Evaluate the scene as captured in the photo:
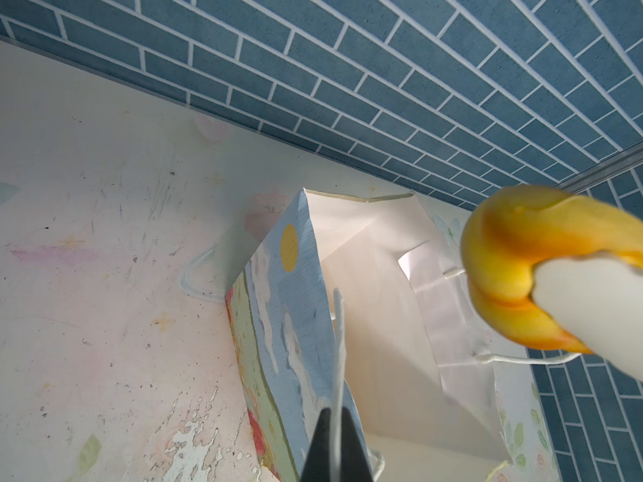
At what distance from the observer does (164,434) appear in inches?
11.82

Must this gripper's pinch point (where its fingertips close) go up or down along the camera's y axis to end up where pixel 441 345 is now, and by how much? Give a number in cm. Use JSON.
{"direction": "down", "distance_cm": 2.3}

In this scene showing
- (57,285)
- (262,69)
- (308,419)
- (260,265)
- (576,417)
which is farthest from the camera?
(576,417)

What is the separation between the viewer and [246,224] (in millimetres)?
442

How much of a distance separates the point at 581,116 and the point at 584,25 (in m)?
0.201

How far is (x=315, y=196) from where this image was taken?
174mm

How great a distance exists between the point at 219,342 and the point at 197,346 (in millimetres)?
27

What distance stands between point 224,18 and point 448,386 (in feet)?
1.594

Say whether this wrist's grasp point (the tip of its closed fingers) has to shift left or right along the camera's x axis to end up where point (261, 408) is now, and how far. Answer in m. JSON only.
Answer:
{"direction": "left", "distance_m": 0.065}

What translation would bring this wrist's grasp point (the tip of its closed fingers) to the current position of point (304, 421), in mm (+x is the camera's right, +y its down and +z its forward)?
(-14, 49, 74)

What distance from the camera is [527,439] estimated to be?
558 mm

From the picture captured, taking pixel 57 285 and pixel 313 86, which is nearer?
pixel 57 285

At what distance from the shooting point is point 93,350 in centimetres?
30.5

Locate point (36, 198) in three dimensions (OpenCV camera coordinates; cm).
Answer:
(-33.6, -4.7, 34.0)

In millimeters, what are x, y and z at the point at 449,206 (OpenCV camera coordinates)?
(350, -84, 735)

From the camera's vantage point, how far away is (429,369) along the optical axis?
223 mm

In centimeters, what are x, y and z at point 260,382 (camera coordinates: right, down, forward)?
(-6.1, 13.2, 26.3)

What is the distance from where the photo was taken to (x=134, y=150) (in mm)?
412

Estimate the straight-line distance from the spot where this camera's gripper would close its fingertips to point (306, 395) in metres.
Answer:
0.074

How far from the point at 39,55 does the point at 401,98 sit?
20.67 inches

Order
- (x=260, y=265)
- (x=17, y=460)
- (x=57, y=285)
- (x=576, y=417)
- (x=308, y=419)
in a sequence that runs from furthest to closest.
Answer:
(x=576, y=417), (x=57, y=285), (x=17, y=460), (x=260, y=265), (x=308, y=419)

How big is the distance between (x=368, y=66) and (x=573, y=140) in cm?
49.6

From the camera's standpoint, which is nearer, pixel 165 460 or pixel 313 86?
pixel 165 460

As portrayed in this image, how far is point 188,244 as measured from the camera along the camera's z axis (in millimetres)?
393

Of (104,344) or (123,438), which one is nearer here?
(123,438)

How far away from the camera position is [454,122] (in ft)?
1.761

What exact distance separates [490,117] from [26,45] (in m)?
0.739
